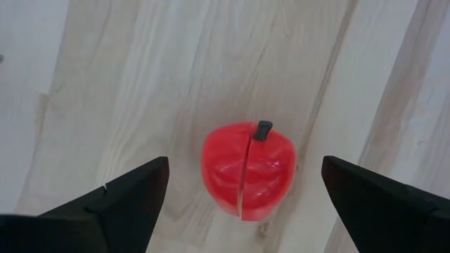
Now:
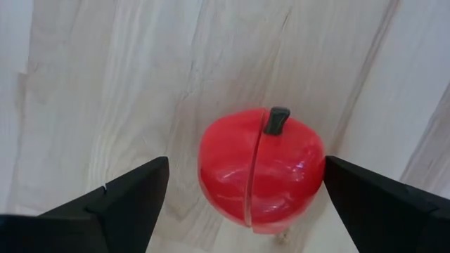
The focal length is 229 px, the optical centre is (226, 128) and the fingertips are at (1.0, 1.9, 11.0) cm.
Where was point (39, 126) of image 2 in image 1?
[55, 137]
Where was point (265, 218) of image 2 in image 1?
[252, 204]
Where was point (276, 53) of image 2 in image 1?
[255, 80]
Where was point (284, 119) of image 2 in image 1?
[268, 129]
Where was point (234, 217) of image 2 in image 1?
[228, 204]
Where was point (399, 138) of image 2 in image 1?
[350, 143]
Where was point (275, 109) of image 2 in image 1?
[262, 122]
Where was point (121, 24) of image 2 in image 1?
[134, 57]
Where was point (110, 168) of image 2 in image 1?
[116, 173]
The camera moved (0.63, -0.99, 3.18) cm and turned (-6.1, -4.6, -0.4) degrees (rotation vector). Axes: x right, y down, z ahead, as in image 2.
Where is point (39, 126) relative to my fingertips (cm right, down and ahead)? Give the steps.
Match in image 1: (55, 137)
Lens distortion: small
Without the rotation = (55, 137) rotated by (6.1, 4.6, 0.4) degrees = (82, 112)
Shift in x = 82 − 39 = 43 px
Pixels from centre = 82 − 226 = -144 px
Depth = (focal length × move right − pixels from centre × move ahead) / shift = (229 × 0.63 − (-144) × 3.18) / 43 = (144.27 − (-457.92)) / 43 = 602.19 / 43 = 14.0 cm
Right of the camera ≈ -11.7 cm
Down from the camera ≈ -0.2 cm
From the fingertips = (right, down, depth) − fingertips = (-11.7, -0.2, 14.0) − (1.0, 1.9, 11.0) = (-12.7, -2.1, 3.0) cm
Between the fingers? no
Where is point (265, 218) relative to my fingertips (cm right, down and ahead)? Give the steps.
Match in image 1: (252, 204)
Lens distortion: small
Without the rotation = (252, 204) rotated by (6.1, 4.6, 0.4) degrees = (269, 179)
Shift in y = 179 − 218 = -39 px
Pixels from centre = 179 − 128 = 51 px
Depth = (focal length × move down − pixels from centre × move ahead) / shift = (229 × (-0.99) − 51 × 3.18) / (-39) = (-226.71 − 162.18) / (-39) = -388.89 / (-39) = 10.0 cm
Right of the camera = (x − centre x) × depth / focal length = (265 − 226) × 10.0 / 229 = 1.7 cm
Down from the camera = (y − centre y) × depth / focal length = (218 − 128) × 10.0 / 229 = 3.9 cm
From the fingertips = (right, down, depth) − fingertips = (1.7, 3.9, 10.0) − (1.0, 1.9, 11.0) = (0.7, 2.0, -1.0) cm
Between the fingers? maybe
